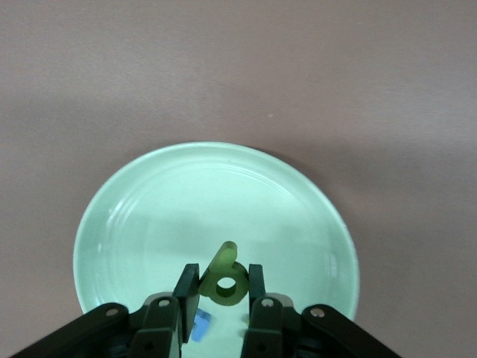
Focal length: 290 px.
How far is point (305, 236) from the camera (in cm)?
20.7
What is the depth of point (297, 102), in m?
0.198
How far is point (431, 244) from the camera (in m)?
0.209
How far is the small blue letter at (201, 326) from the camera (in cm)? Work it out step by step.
True span ≈ 2.5 cm
Endpoints: (198, 341), (205, 311)
Span in pixels = √((205 − 198)² + (341 − 311)²) = 31 px
Depth = focal length × true span / span in pixels = 290 × 2.5 / 31 = 23.4 cm
